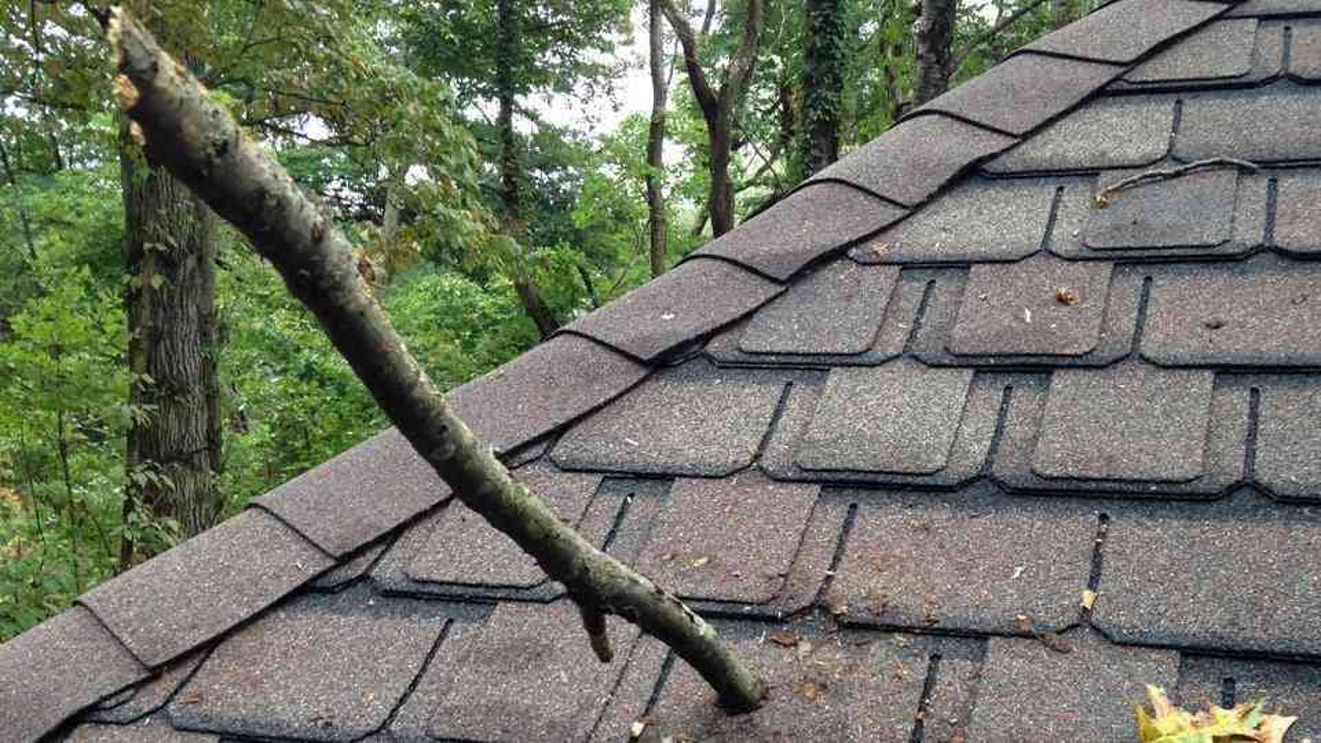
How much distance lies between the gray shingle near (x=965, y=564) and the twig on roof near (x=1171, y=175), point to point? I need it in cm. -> Looks like 70.8 cm.
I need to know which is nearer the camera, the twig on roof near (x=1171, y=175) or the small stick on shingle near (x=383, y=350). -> The small stick on shingle is nearer the lens.
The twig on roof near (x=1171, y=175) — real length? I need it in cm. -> Around 20.8 cm long.
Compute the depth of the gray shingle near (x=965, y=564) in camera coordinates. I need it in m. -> The gray shingle near (x=965, y=564) sits about 1.854 m away.
